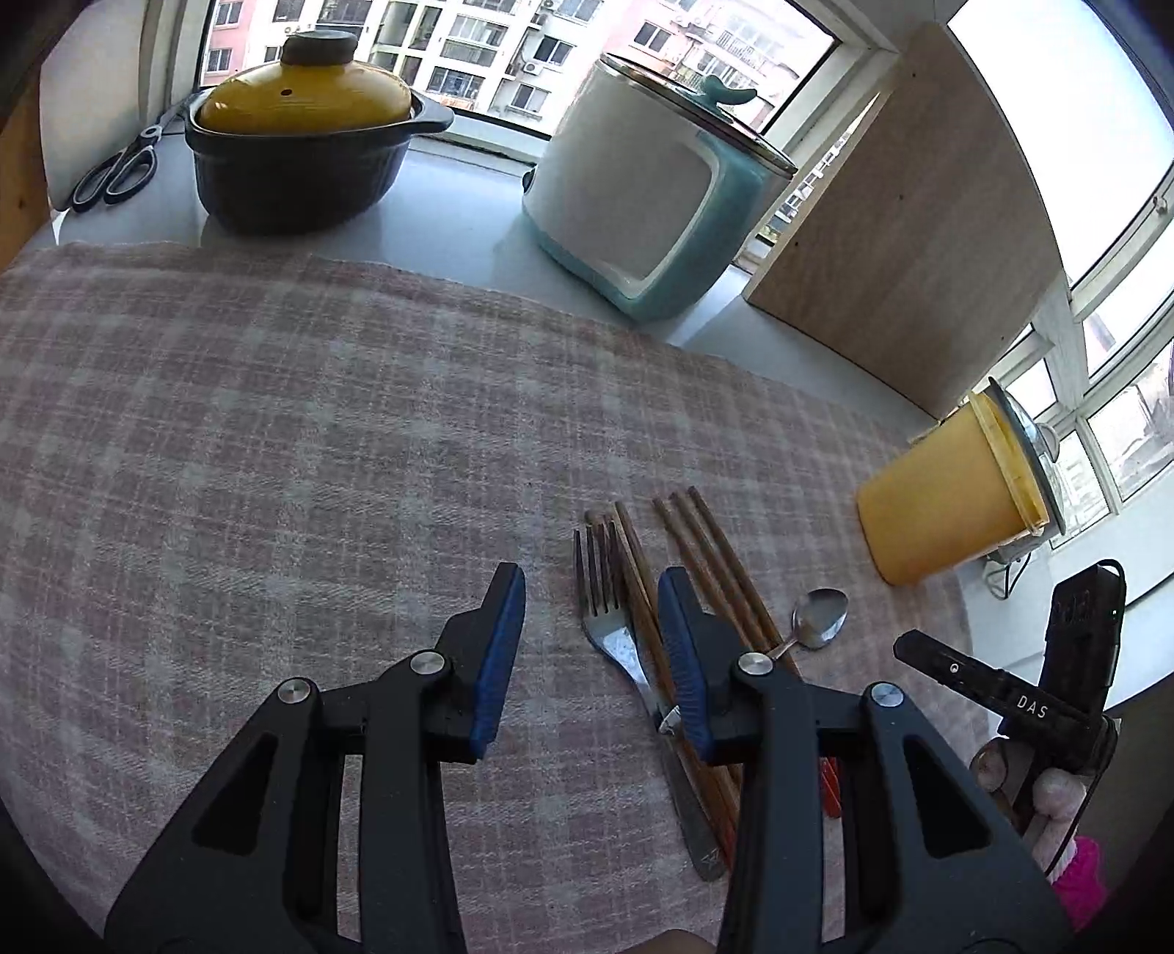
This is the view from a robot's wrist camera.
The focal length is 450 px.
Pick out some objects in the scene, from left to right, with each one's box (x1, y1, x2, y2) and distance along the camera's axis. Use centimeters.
1. silver fork: [574, 521, 725, 881], 18.5 cm
2. brown wooden chopstick: [619, 517, 738, 870], 15.3 cm
3. silver spoon: [659, 588, 849, 735], 23.1 cm

